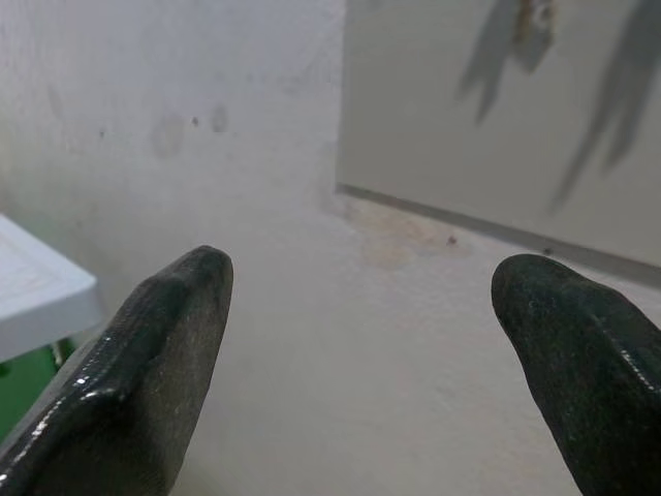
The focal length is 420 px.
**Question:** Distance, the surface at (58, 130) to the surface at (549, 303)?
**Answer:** 788 mm

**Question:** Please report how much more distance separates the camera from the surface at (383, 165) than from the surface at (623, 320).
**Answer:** 198 mm

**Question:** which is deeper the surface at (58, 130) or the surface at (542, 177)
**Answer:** The surface at (58, 130)

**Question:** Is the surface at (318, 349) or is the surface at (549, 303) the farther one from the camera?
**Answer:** The surface at (318, 349)

